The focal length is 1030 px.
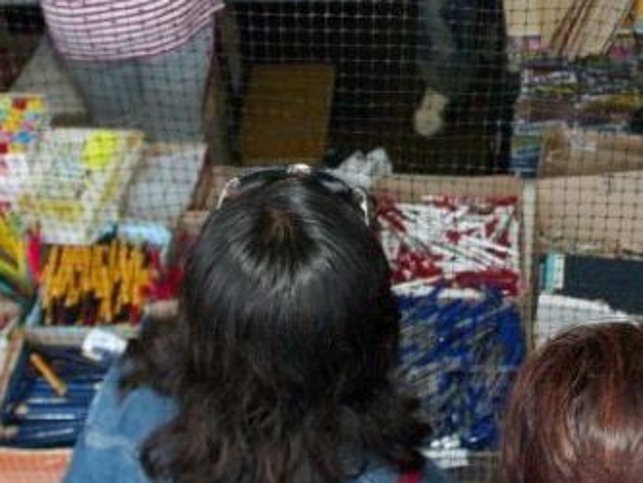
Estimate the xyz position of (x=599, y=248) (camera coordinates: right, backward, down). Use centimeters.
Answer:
(77, -281, 2)

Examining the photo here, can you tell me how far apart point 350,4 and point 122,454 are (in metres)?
3.01

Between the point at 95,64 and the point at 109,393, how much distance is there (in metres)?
1.73

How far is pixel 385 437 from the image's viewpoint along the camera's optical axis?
145 centimetres

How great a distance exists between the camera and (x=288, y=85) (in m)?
4.12

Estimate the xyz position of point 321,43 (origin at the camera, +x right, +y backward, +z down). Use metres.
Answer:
(0.00, -4.18, -0.81)

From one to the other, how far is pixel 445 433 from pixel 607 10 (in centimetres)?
145

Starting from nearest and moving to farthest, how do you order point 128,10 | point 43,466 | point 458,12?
point 43,466 → point 128,10 → point 458,12

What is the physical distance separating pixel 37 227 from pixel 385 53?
1.95 m

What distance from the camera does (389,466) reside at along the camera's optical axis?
4.80 ft

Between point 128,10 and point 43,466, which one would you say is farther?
point 128,10

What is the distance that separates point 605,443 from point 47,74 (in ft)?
9.50

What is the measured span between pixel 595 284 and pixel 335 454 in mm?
1443

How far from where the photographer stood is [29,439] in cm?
246

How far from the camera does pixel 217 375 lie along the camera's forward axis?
54.9 inches

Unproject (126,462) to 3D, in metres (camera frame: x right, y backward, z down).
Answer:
(-0.28, -1.57, 0.32)

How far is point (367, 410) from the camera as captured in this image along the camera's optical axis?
56.9 inches

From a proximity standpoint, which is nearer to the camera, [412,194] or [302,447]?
[302,447]

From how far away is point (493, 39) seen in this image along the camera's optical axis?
3787mm

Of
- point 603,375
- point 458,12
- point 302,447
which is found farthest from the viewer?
point 458,12

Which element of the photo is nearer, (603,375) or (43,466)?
(603,375)

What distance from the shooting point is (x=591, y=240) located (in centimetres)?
283

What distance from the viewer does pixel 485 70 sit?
3.99m
